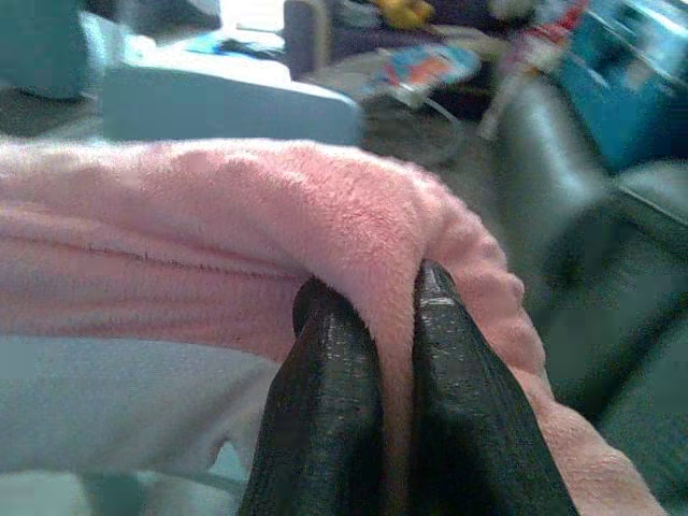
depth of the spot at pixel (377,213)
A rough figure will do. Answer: That's 0.08 m.
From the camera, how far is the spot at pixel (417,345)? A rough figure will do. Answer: The spot at pixel (417,345) sits about 0.06 m away.
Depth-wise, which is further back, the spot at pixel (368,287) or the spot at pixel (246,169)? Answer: It would be the spot at pixel (246,169).
